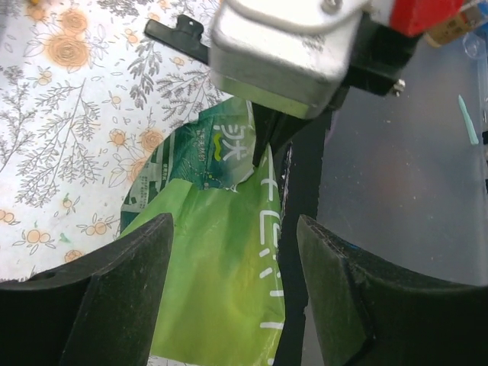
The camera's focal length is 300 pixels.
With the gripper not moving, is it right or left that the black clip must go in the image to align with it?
right
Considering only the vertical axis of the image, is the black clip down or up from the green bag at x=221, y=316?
up
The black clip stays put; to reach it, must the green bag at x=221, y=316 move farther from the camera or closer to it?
farther
